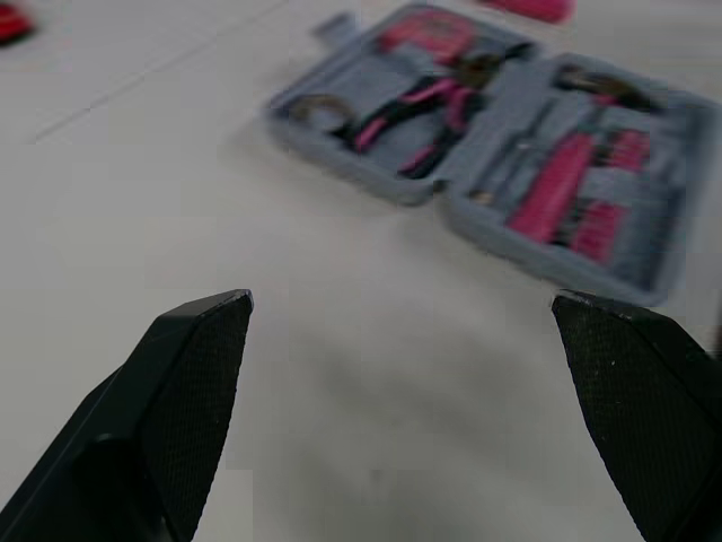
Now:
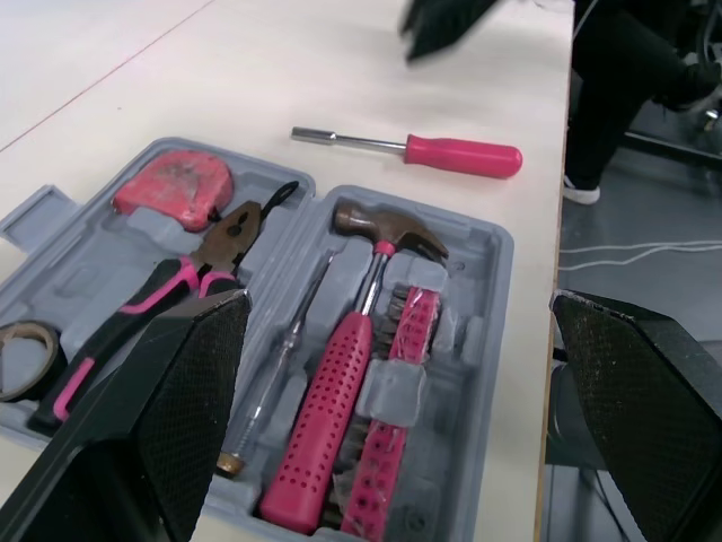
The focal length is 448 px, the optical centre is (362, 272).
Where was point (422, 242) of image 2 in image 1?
[636, 100]
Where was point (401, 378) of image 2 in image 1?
[618, 178]
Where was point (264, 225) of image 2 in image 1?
[502, 68]
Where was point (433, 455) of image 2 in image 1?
[639, 237]
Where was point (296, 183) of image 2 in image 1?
[528, 45]
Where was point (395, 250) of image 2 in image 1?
[612, 102]
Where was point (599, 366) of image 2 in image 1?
on the gripper
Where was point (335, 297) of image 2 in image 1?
[561, 122]
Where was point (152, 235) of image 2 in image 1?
[413, 60]
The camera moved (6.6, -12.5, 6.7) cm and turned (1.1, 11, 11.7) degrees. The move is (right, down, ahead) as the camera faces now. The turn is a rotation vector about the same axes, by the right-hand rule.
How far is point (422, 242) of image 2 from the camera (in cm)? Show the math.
In image 1: (636, 100)
Lens distortion: small
With the camera's turn undone = (636, 100) rotated by (-1.1, -11, -11.7) degrees = (493, 85)
Shift in y = 85 - 242 = -157 px
Pixels from centre = 85 - 272 = -187 px
Depth = (focal length * move down - pixels from centre * move ahead) / shift = (448 * (-12.5) - (-187) * 6.7) / (-157) = (-5600 - (-1252.9)) / (-157) = -4347.1 / (-157) = 27.7 cm
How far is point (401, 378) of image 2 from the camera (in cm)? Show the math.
In image 1: (618, 178)
Lens distortion: small
With the camera's turn undone = (618, 178) rotated by (-1.1, -11, -11.7) degrees = (493, 157)
Shift in y = 157 - 378 = -221 px
Pixels from centre = 157 - 272 = -115 px
Depth = (focal length * move down - pixels from centre * move ahead) / shift = (448 * (-12.5) - (-115) * 6.7) / (-221) = (-5600 - (-770.5)) / (-221) = -4829.5 / (-221) = 21.9 cm
